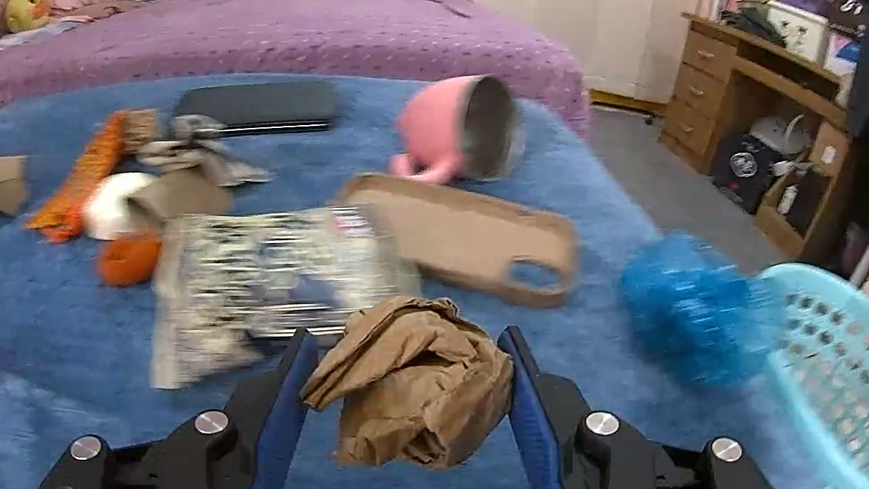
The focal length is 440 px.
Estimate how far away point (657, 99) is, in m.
2.512
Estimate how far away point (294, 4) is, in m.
1.481
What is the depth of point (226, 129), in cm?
35.7
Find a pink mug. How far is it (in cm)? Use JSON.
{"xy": [459, 125], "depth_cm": 28.6}
